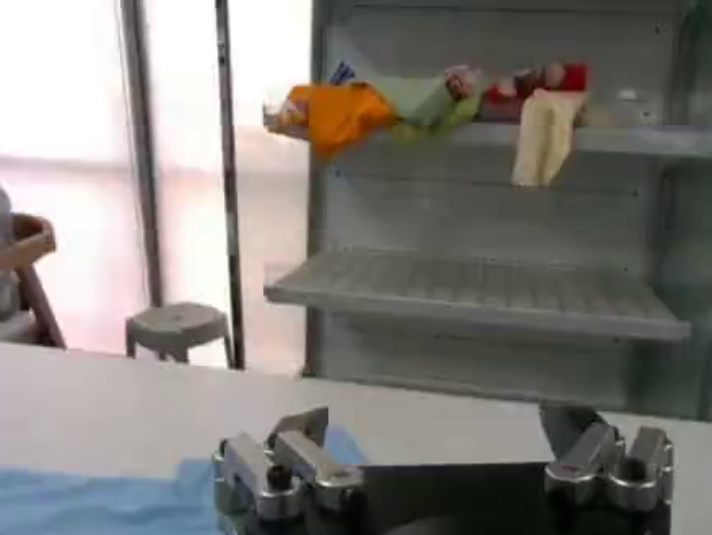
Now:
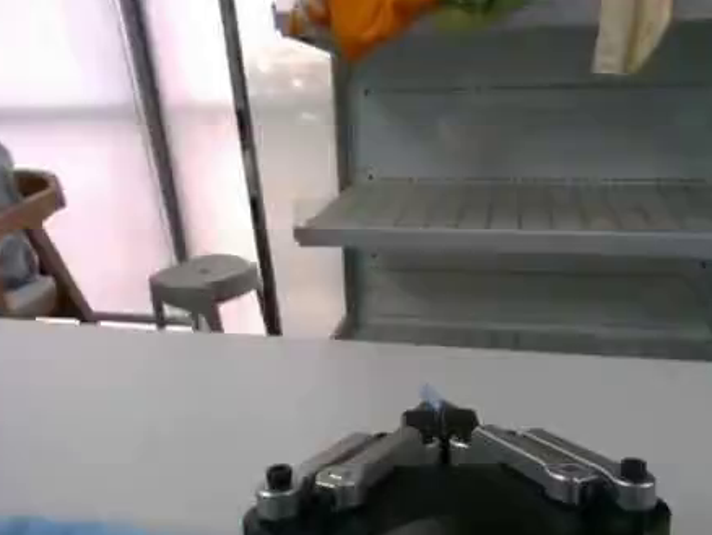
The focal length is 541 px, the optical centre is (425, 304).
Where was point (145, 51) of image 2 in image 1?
[147, 121]
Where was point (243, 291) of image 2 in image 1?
[211, 338]
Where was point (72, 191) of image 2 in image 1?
[62, 237]
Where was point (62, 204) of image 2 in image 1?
[53, 248]
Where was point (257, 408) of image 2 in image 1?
[227, 413]
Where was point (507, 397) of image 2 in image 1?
[401, 416]
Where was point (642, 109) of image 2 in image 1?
[565, 209]
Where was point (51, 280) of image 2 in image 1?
[32, 316]
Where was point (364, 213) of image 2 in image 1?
[327, 278]
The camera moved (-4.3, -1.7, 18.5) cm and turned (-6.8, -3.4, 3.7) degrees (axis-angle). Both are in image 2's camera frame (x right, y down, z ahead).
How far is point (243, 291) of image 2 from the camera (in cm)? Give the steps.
Same point in image 1: (211, 338)
Lens distortion: small
With the camera's turn undone = (211, 338) rotated by (6.8, 3.4, -3.7) degrees = (248, 286)
Disparity in x = 248 − 243 = 5 px, too small to triangulate
Estimated depth ≈ 153.5 cm
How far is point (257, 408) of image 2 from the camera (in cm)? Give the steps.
Same point in image 1: (227, 413)
Lens distortion: small
With the camera's turn undone = (227, 413) rotated by (6.8, 3.4, -3.7) degrees = (271, 357)
Disparity in y = 357 − 408 = -51 px
Pixels from centre = 357 − 304 = 53 px
Depth = (focal length × move down − pixels from centre × move ahead) / disparity = (541 × (-1.7) − 53 × 18.5) / (-51) = (-919.7 − 980.5) / (-51) = -1900.2 / (-51) = 37.3 cm
